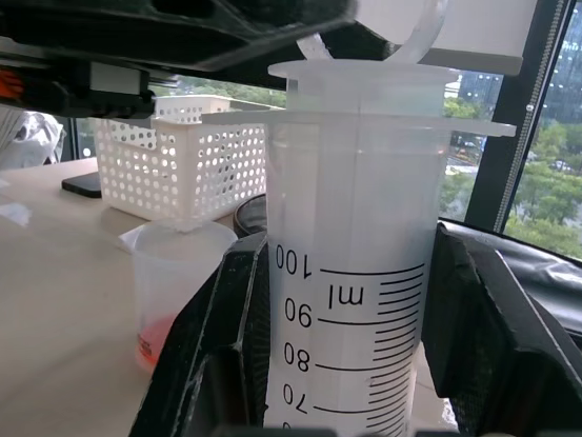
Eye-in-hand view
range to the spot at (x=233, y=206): 48.9cm
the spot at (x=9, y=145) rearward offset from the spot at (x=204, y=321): 74.4cm
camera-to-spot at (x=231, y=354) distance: 6.2cm
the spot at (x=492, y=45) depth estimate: 59.1cm
